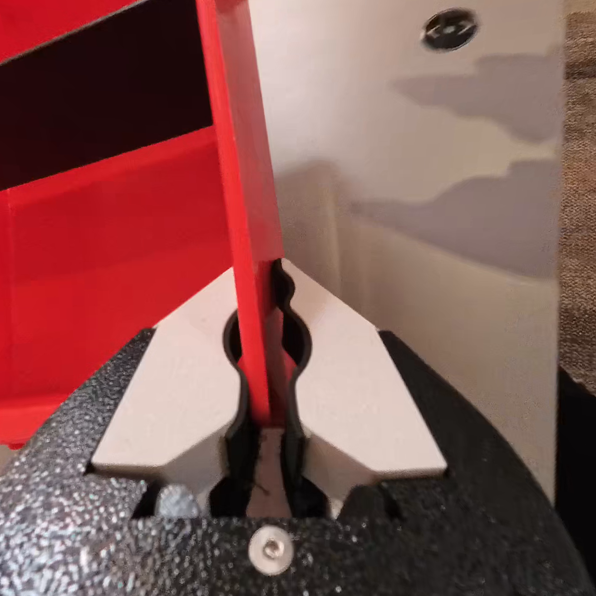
The spot at pixel (167, 440) is how far from the camera? Use a full sentence. The estimated depth of the spot at pixel (167, 440) from the camera is 0.066 m.
Who is nearer to the camera, the spot at pixel (322, 142) or the spot at pixel (266, 379)? Use a full sentence. When the spot at pixel (322, 142) and the spot at pixel (266, 379) are compared by distance to the camera, the closer is the spot at pixel (266, 379).
What's the distance to the spot at pixel (155, 363) from the camera position? Use a full sentence. The picture puts the spot at pixel (155, 363) at a depth of 0.082 m.
How far is the spot at pixel (234, 5) from where the picture was taken? Use a full sentence. The camera is separated from the spot at pixel (234, 5) by 0.129 m.
Looking at this photo, what's the depth of the spot at pixel (497, 424)? Use a full sentence. In camera coordinates, the spot at pixel (497, 424) has a depth of 0.190 m.
How much distance separates the camera from the spot at pixel (590, 373)? Use a full sentence. Relative to the camera, the spot at pixel (590, 373) sits at a depth of 0.774 m.
